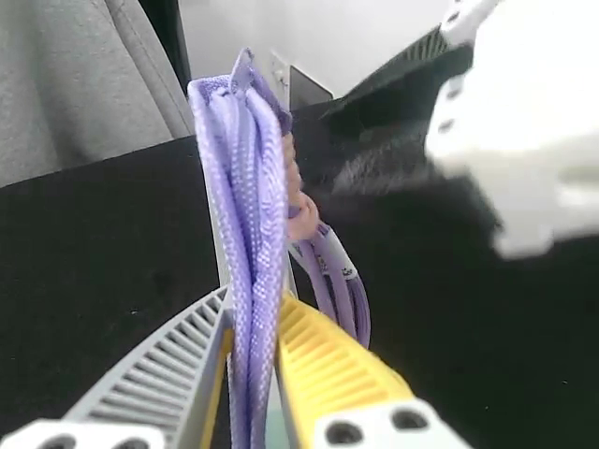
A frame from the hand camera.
Let me know the depth of the surface at (99, 319). Answer in cm.
=> 29.1
Looking at this photo, what's the depth of the surface at (312, 130) in cm?
=> 45.3
camera to the surface at (122, 168) distance pls
Answer in cm.
=> 43.1
Depth reading at the surface at (155, 299) in cm?
=> 30.2
Which one's further back, the surface at (255, 421) or the surface at (377, 290)?
=> surface at (377, 290)
